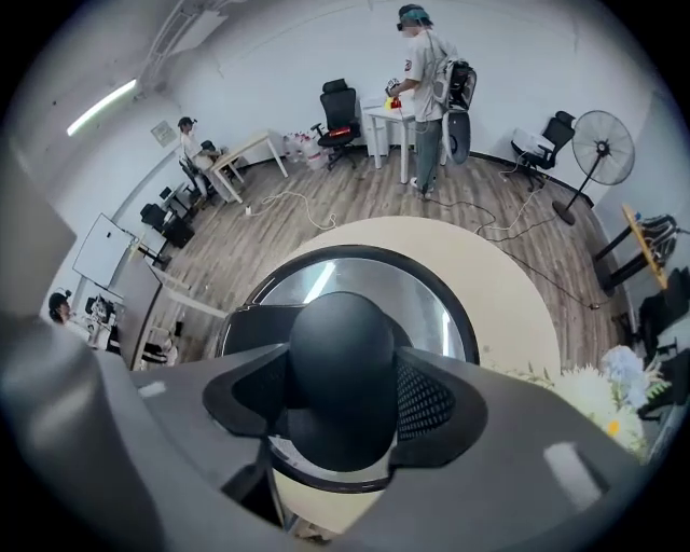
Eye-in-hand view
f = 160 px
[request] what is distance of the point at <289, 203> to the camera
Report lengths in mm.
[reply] 2090 millimeters.
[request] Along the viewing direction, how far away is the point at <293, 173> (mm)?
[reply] 2532 millimeters.
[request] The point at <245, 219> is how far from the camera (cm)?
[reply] 217.5 centimeters.
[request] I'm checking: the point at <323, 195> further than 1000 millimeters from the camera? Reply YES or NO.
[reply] YES.
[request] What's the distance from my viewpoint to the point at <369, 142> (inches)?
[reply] 80.8 inches.
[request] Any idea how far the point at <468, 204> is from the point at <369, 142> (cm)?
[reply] 165.3 centimeters.
